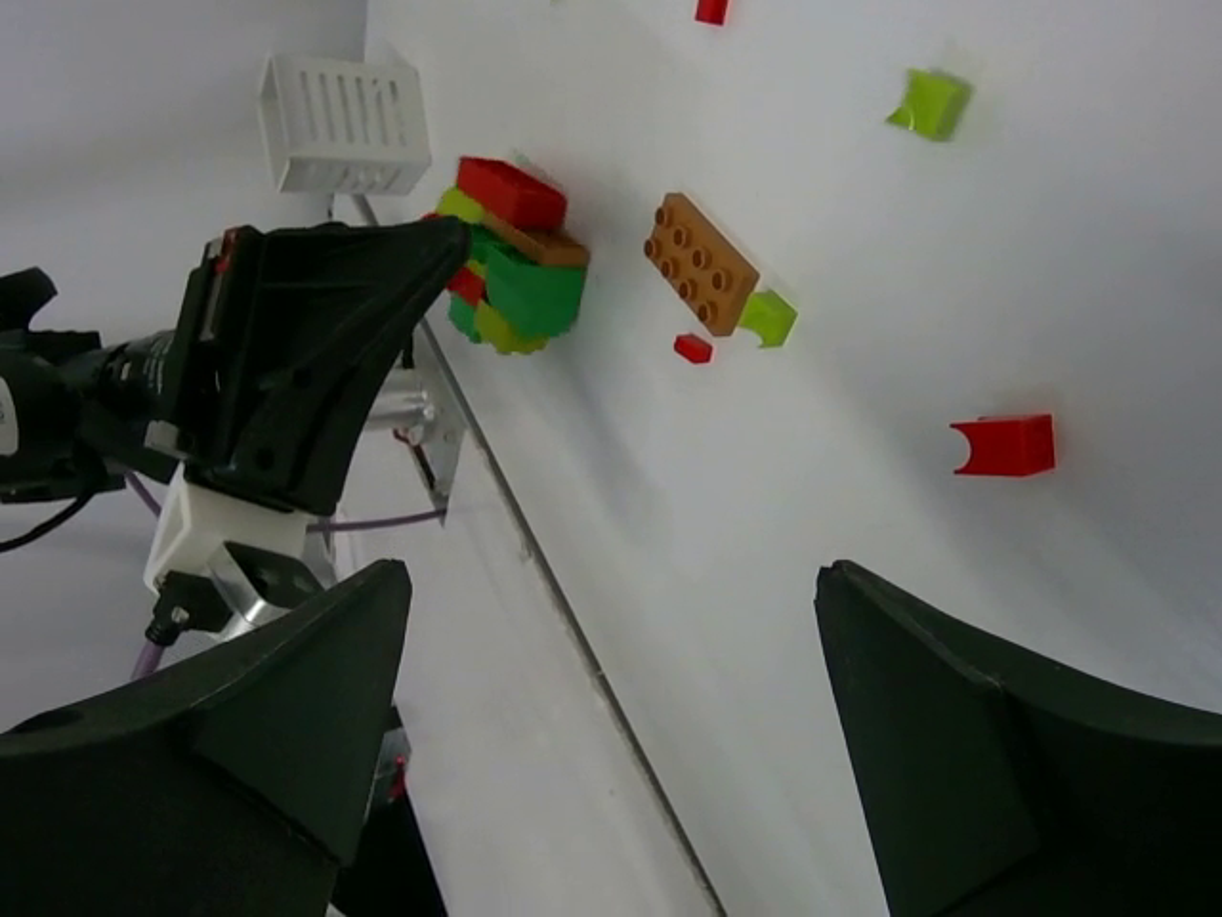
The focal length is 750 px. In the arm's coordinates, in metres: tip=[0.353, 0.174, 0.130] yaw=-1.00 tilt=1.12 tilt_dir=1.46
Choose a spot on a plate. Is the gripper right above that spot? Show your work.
Plate: at (699, 262)
Going straight down, the gripper lands at: (993, 481)
Error right in the image: about -0.146 m
Error up in the image: about 0.063 m
Image right, in the arm's axes = (cos(yaw), sin(yaw)) = (cos(-1.00), sin(-1.00)) = (0.540, -0.841)
Image up, in the arm's axes = (-sin(yaw), cos(yaw)) = (0.841, 0.540)
Move = error right * image right + error up * image up = -0.146 * (0.540, -0.841) + 0.063 * (0.841, 0.540) = (-0.026, 0.157) m
Target = tip + move = (0.353, 0.174) + (-0.026, 0.157) = (0.327, 0.331) m
Length of the move = sqrt((-0.026)^2 + 0.157^2) = 0.159 m
Lined up (within 0.02 m)? 0.159 >= 0.02, so no
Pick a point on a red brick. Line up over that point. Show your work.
Red brick: at (1003, 444)
Going straight down, the gripper lands at: (993, 481)
Error right in the image: about 0.001 m
Error up in the image: about 0.011 m
Image right, in the arm's axes = (cos(yaw), sin(yaw)) = (cos(-1.00), sin(-1.00)) = (0.540, -0.841)
Image up, in the arm's axes = (-sin(yaw), cos(yaw)) = (0.841, 0.540)
Move = error right * image right + error up * image up = 0.001 * (0.540, -0.841) + 0.011 * (0.841, 0.540) = (0.010, 0.005) m
Target = tip + move = (0.353, 0.174) + (0.010, 0.005) = (0.363, 0.179) m
Length of the move = sqrt(0.010^2 + 0.005^2) = 0.011 m
Lined up before the move (within 0.02 m)? 0.011 < 0.02, so yes
